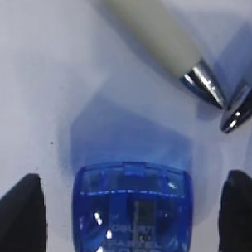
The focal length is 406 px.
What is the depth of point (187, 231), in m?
0.123
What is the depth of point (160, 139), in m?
0.131
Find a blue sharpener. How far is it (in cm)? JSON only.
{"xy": [130, 226], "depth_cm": 12.1}
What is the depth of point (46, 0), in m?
0.117
